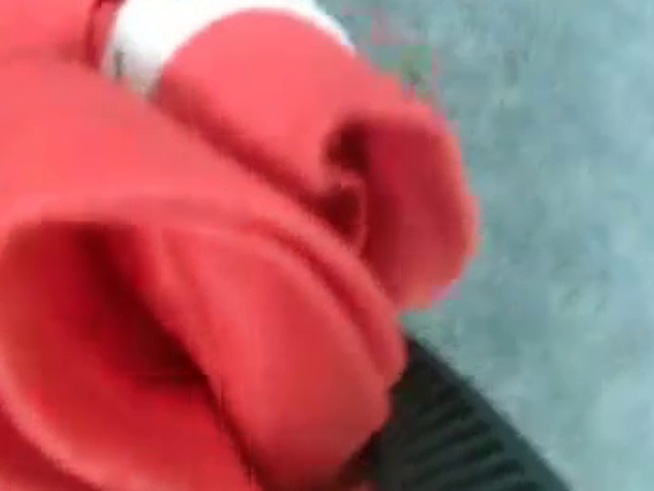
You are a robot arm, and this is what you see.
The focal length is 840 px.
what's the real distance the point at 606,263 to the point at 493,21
0.066 metres
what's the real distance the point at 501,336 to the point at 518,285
0.012 metres
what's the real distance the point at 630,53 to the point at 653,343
0.073 metres
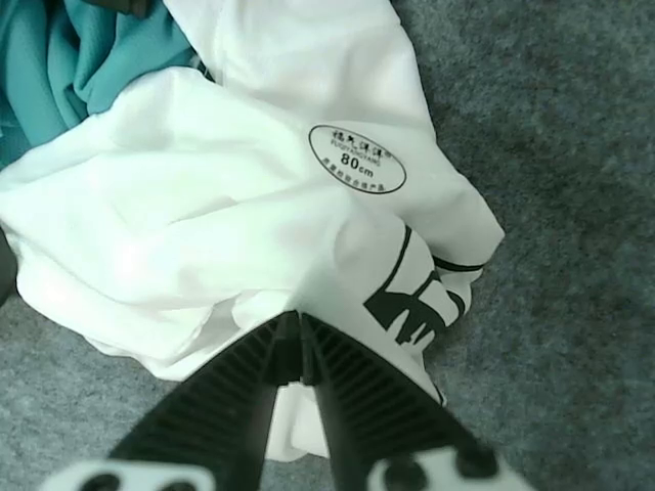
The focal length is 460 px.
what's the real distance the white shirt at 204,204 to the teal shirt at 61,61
0.061 metres
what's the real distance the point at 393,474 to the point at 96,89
0.139 metres
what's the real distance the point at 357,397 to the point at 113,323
0.111 metres
